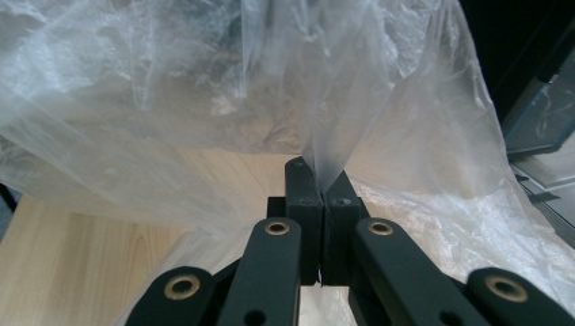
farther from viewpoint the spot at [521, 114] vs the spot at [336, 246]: spot at [521, 114]
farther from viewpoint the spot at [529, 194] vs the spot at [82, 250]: spot at [529, 194]
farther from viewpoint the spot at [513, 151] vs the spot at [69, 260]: spot at [513, 151]
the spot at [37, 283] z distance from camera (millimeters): 263
